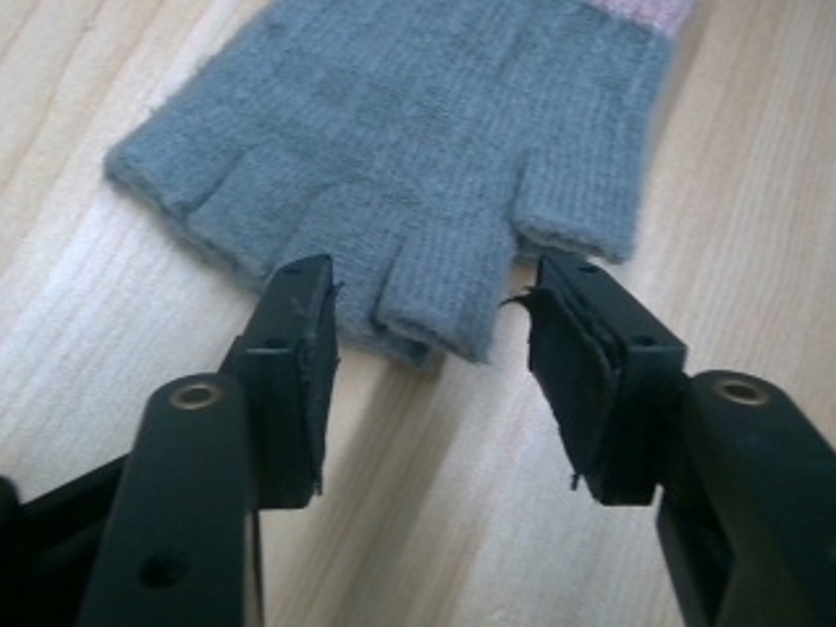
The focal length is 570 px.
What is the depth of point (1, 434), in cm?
12.0
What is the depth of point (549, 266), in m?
0.104
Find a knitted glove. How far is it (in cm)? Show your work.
Position in the image: (399, 132)
Edges: (119, 181), (638, 181)
Size in pixels = 638 - 119 = 519 px
Actual size ~ 13.0 cm
Distance from the camera = focal length * actual size / size in pixels = 570 * 13.0 / 519 = 14.3 cm
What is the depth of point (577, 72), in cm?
15.4
